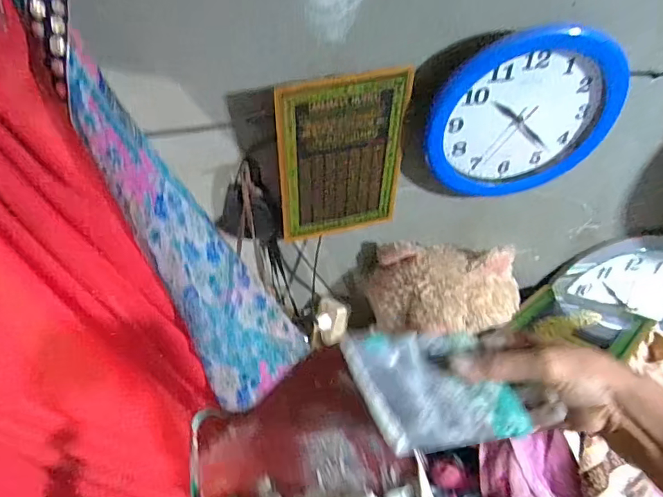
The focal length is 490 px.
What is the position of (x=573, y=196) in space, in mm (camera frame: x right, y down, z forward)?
(443, -95, 924)

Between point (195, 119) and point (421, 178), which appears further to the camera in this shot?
point (421, 178)

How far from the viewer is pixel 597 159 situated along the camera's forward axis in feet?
2.866

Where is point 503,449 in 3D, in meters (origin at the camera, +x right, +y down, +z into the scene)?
(0.286, 0.335, 0.835)

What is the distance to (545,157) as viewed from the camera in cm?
82.1

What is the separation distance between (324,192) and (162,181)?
277 millimetres

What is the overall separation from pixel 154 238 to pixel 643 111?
0.826 m

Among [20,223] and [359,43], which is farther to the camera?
[359,43]

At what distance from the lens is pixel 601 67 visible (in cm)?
68.9

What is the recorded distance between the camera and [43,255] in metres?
0.437

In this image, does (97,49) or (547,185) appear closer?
(97,49)

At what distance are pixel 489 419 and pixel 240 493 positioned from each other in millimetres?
158

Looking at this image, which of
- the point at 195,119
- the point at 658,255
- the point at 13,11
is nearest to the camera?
the point at 13,11

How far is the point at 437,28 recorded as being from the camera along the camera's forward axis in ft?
2.237

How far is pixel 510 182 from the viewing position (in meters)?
0.867

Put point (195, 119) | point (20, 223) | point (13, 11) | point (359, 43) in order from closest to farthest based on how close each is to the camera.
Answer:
point (20, 223), point (13, 11), point (359, 43), point (195, 119)

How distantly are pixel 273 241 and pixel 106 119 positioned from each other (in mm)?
377

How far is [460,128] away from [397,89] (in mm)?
121

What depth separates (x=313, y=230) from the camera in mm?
858

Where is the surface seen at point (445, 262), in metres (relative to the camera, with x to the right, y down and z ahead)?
(0.199, 0.025, 0.871)

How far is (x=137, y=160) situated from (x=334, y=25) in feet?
1.016

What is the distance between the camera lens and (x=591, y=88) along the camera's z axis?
718 mm

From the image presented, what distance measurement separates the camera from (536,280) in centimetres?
104.3
